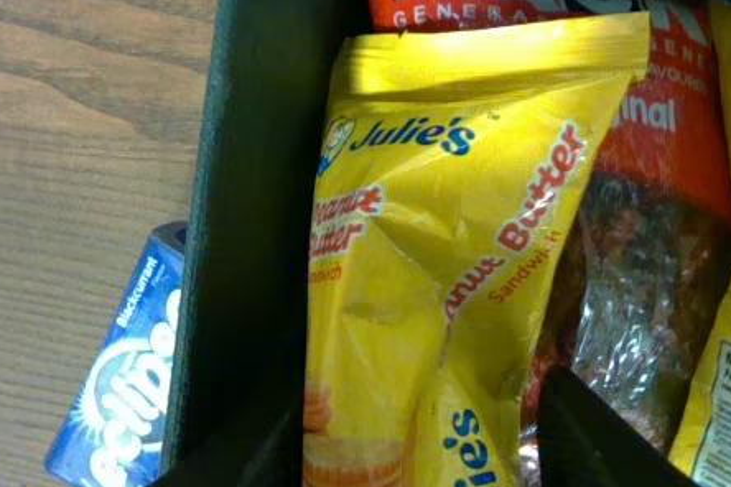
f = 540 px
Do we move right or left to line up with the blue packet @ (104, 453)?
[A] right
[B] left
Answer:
B
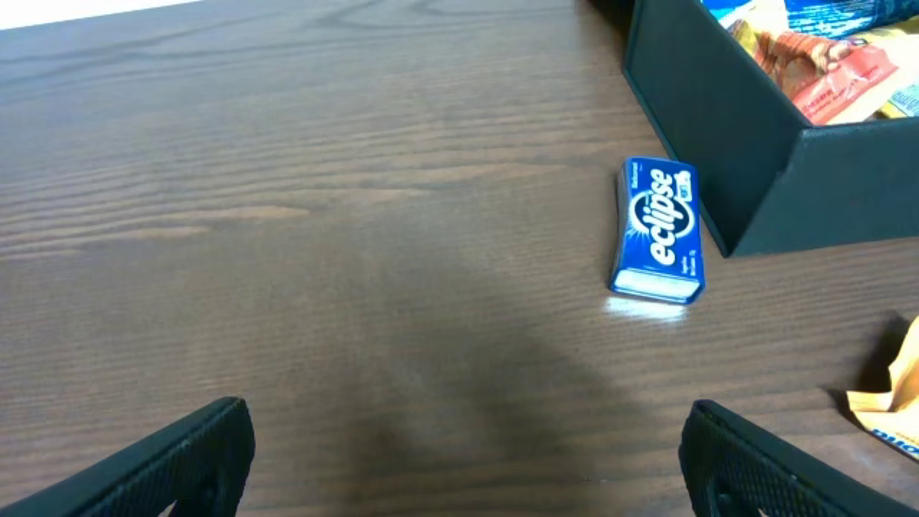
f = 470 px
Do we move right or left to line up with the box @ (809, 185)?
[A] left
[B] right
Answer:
B
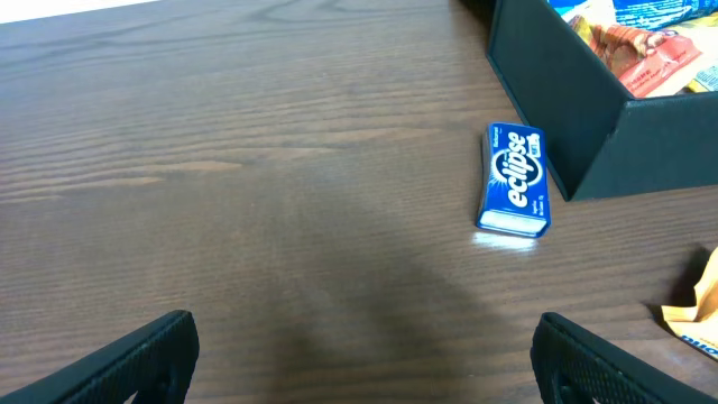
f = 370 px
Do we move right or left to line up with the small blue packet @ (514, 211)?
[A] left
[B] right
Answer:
B
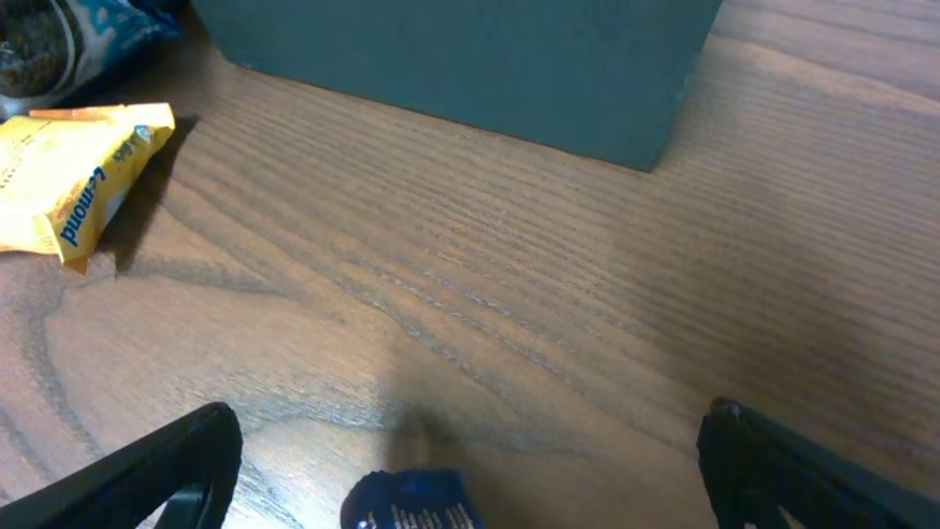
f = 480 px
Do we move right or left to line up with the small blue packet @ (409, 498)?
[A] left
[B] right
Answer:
A
